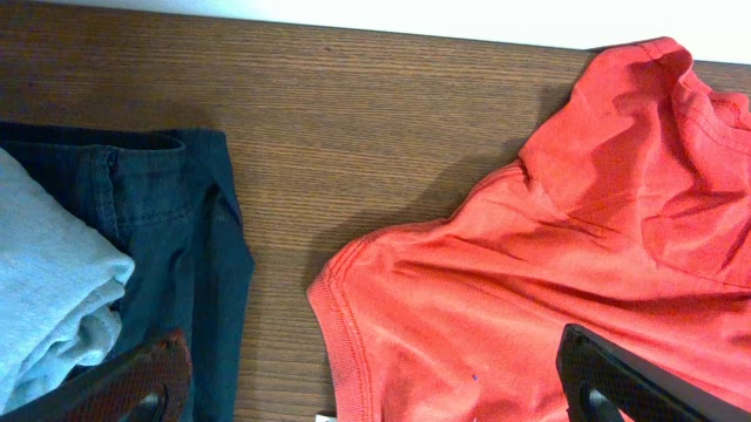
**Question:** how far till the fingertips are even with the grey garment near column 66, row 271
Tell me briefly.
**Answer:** 0.058 m in the pointing direction.

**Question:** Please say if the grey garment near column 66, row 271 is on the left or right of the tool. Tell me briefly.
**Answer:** Confirmed: left.

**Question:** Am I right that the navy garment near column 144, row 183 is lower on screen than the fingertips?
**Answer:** No.

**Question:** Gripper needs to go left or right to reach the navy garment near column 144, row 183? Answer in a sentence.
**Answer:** It's left for the navy garment near column 144, row 183.

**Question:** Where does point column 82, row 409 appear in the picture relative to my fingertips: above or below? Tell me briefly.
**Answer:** In the picture, point column 82, row 409 is below the fingertips.

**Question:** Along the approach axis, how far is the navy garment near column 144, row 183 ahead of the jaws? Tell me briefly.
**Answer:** 0.104 m ahead.

